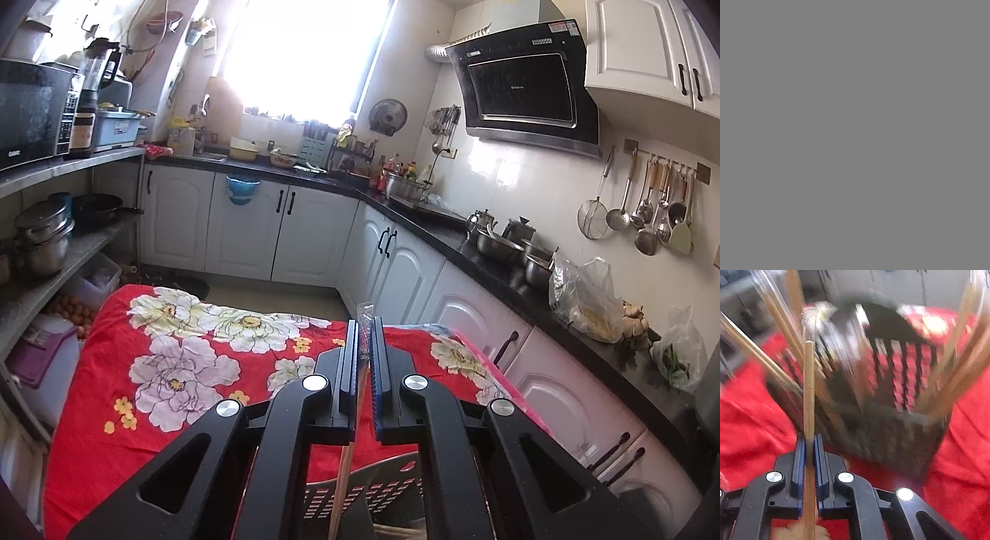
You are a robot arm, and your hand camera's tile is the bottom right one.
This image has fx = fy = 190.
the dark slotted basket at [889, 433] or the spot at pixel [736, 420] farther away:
the spot at pixel [736, 420]
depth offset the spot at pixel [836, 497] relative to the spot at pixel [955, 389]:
-3.0 cm
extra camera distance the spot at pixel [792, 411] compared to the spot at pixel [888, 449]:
3.2 cm
